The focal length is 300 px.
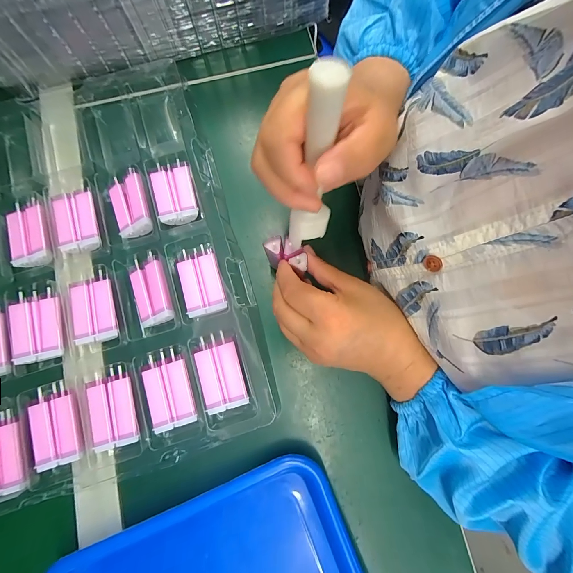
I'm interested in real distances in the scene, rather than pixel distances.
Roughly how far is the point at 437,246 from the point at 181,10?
361mm

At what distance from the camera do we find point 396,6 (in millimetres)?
217

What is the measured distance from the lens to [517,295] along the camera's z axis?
0.562ft

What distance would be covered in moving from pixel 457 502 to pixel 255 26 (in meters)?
0.52

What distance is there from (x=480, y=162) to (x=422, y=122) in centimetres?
4.2

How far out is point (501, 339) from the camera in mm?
176

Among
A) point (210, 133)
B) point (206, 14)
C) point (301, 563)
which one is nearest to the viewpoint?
point (301, 563)

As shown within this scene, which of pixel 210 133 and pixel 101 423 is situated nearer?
pixel 101 423

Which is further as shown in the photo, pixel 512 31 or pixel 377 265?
pixel 377 265

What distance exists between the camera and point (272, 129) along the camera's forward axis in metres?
0.16

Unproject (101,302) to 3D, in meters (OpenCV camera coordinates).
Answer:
(-0.182, 0.016, 0.299)

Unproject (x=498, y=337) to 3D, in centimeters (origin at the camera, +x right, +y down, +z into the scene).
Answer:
(12.8, 3.1, 17.8)

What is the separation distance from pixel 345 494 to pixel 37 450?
28.2 cm

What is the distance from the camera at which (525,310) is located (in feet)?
0.55

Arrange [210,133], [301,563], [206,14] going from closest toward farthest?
[301,563], [206,14], [210,133]

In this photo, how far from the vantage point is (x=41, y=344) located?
0.952ft

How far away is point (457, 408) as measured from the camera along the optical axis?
221mm

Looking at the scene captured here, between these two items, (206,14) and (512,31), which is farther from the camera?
(206,14)

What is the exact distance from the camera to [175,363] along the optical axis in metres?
0.29

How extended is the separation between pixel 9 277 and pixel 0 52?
239 mm

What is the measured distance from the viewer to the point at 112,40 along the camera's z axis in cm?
32.9

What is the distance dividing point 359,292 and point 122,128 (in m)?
0.36

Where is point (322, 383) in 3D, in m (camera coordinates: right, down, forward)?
(0.036, 0.095, 0.295)
